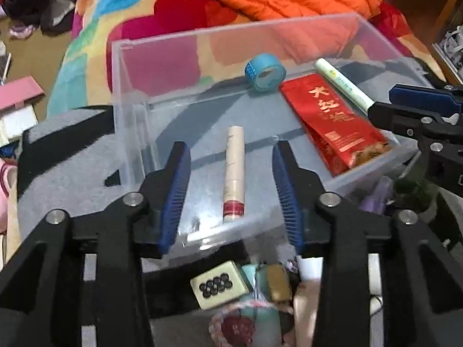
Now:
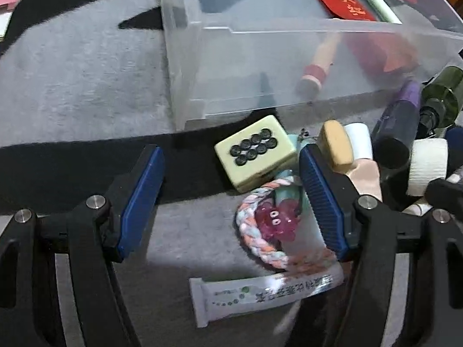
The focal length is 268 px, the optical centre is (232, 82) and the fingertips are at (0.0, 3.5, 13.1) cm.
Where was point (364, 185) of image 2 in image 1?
[314, 299]
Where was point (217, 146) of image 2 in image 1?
[190, 282]
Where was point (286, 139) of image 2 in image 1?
[239, 282]
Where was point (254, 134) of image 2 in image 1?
[216, 276]
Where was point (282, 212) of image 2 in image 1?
[241, 325]
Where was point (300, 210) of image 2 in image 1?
[254, 324]
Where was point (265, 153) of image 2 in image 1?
[223, 291]
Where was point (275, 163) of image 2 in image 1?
[231, 299]
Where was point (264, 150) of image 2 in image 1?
[222, 289]
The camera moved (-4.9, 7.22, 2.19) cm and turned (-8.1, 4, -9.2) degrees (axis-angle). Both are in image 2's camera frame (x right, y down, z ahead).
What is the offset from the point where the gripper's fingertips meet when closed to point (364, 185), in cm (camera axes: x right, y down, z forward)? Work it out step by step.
Same point in image 1: (314, 299)
Lens distortion: noticeable, but triangulation still works here
With the camera's turn undone = (314, 299) rotated by (8.1, -4, 9.2) degrees = (258, 248)
Shift in x = 258 - 364 = -106 px
Pixels from centre = 258 - 232 = 26 px
Depth = (focal length * move right - pixels from centre * move ahead) / shift = (268 * (-4.9) - 26 * 2.19) / (-106) = (-1313.2 - 56.94) / (-106) = -1370.14 / (-106) = 12.9 cm
Right of the camera ≈ 7.4 cm
Down from the camera ≈ 5.8 cm
Offset = (right, down, depth) - fingertips = (7.4, 5.8, 12.9) - (0.0, 3.5, 13.1) = (7.4, 2.3, -0.2) cm
Between the fingers? no
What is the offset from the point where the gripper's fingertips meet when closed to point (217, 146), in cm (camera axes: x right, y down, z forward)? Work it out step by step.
Same point in image 1: (190, 282)
Lens distortion: too large to triangulate
Depth ≈ 12.7 cm
Right of the camera = (x - centre x) * depth / focal length = (217 - 232) * 12.7 / 268 = -0.7 cm
Down from the camera = (y - centre y) * depth / focal length = (146 - 82) * 12.7 / 268 = 3.0 cm
Offset = (right, down, depth) - fingertips = (-0.7, 3.0, 12.7) - (0.0, 3.5, 13.1) = (-0.7, -0.5, -0.4) cm
Between the fingers? yes
